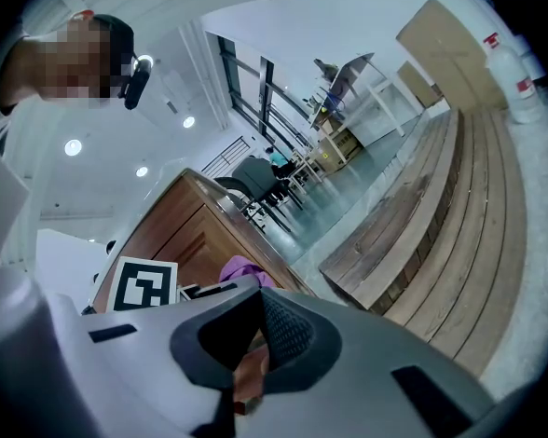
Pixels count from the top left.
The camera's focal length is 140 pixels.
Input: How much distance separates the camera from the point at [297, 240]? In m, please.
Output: Depth: 0.887 metres.
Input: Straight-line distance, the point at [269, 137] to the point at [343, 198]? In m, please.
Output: 5.127 metres
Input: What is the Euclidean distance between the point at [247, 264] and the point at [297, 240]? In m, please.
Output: Around 0.706 metres.
